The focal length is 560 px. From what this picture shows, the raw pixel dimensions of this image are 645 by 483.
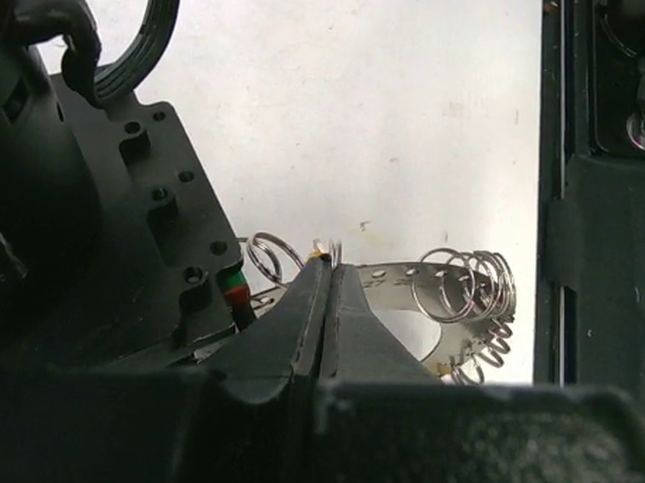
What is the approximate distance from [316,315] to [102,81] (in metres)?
0.072

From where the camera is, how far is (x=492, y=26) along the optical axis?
1.218 feet

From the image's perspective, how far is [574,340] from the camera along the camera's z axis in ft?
1.056

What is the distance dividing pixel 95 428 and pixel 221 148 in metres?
0.318

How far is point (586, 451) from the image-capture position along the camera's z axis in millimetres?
31

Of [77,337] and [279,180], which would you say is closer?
[77,337]

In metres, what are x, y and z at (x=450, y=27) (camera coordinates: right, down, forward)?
(0.087, -0.146, 0.369)

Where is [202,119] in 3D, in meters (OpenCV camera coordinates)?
(-0.074, -0.075, 0.345)

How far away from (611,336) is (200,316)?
293 mm

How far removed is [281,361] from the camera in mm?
84

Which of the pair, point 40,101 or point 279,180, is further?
point 279,180

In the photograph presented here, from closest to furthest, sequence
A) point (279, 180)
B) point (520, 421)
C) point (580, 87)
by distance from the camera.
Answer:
point (520, 421), point (279, 180), point (580, 87)

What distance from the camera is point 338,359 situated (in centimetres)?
8.4

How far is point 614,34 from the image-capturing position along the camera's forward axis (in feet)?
1.169

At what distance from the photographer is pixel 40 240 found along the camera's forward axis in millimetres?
89

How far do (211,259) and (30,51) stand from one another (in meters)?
0.048

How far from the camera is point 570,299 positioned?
329 millimetres

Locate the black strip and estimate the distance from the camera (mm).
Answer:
[581, 289], 329 mm
